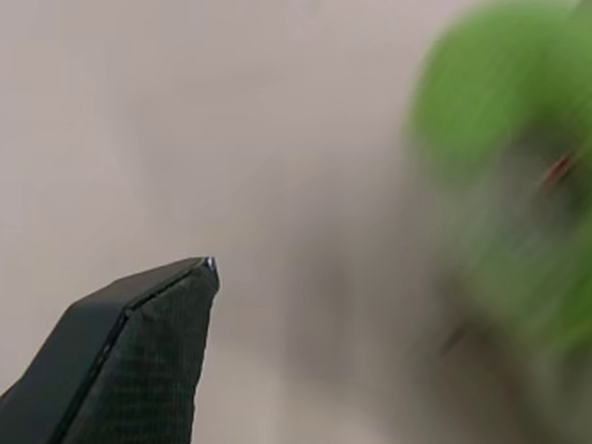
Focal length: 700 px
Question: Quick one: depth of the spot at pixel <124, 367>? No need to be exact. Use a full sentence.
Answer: The camera is separated from the spot at pixel <124, 367> by 0.07 metres.

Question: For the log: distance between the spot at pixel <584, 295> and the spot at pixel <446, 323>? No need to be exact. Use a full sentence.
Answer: The distance of the spot at pixel <584, 295> from the spot at pixel <446, 323> is about 0.08 metres.

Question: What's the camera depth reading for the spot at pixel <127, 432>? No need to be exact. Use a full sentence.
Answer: The spot at pixel <127, 432> is at a depth of 0.07 metres.

